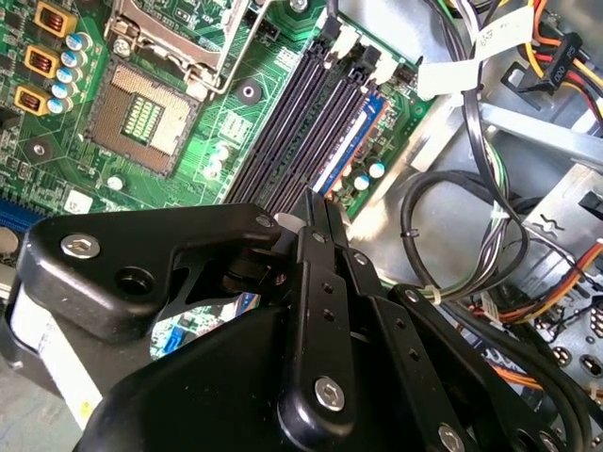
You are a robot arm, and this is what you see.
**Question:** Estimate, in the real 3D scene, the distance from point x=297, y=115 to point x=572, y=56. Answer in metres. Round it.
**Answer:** Roughly 0.12 m in a straight line.

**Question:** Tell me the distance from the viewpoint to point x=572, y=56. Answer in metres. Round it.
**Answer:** Approximately 0.16 m.

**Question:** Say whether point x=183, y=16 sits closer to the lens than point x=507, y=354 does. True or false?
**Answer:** true

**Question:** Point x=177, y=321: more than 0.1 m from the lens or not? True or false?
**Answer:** true

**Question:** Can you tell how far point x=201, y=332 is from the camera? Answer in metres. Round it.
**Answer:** About 0.24 m from the camera.

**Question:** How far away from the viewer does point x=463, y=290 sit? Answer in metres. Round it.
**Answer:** 0.17 m.

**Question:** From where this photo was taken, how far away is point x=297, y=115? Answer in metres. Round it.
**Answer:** Roughly 0.18 m from the viewpoint.

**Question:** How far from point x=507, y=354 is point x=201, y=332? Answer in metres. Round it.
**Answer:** They're about 0.18 m apart.

